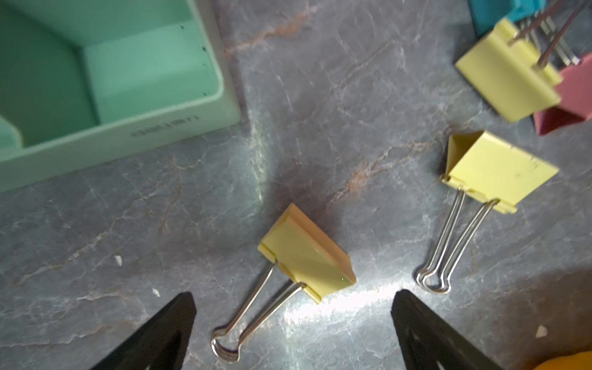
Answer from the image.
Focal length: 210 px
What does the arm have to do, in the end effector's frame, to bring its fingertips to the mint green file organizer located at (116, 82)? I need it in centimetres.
10 cm to the left, then 8 cm up, then 7 cm forward

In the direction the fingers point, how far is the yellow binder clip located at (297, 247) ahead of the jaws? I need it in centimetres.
3 cm

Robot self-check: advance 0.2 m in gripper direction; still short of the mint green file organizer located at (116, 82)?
no

